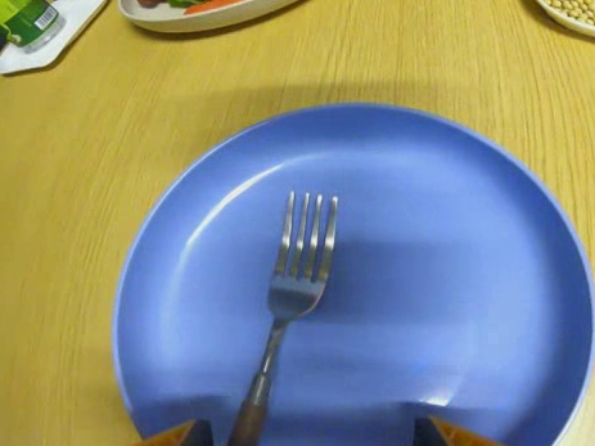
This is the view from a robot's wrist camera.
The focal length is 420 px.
Point to a small white tray.
(59, 34)
What's the camera depth reading for the blue plate at (483, 226)? (in metres) Use a full sentence.
As far as I can tell, the blue plate at (483, 226) is 0.169 metres from the camera.
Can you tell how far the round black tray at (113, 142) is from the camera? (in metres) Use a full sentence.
I can't tell, because I don't see any round black tray.
